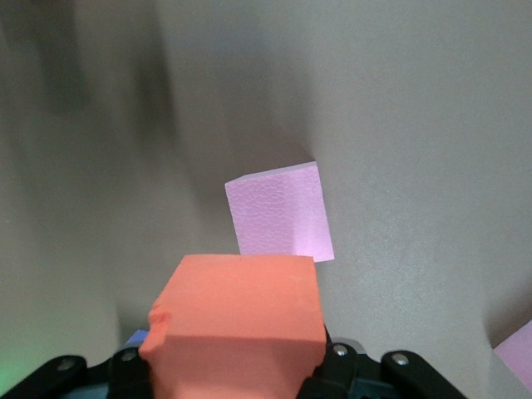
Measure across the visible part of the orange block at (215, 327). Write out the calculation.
True span ~ 6.0 cm
Endpoints: (150, 327), (323, 327)
Span in the image = 323 - 150 = 173 px
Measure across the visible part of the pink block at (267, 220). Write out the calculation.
True span ~ 5.8 cm
Endpoints: (234, 227), (324, 210)
Span in the image = sqrt((324 - 234)**2 + (227 - 210)**2) = 92 px
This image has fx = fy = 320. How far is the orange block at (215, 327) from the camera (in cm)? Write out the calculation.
Depth = focal length * true span / span in the image = 320 * 6.0 / 173 = 11.1 cm
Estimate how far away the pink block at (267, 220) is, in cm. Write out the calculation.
Depth = focal length * true span / span in the image = 320 * 5.8 / 92 = 20.2 cm
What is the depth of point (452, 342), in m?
0.261
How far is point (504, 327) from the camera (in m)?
0.252
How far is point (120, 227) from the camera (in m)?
0.288
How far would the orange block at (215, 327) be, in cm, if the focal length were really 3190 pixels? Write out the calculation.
Depth = focal length * true span / span in the image = 3190 * 6.0 / 173 = 110.6 cm
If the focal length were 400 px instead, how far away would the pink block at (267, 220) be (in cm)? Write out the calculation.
Depth = focal length * true span / span in the image = 400 * 5.8 / 92 = 25.2 cm
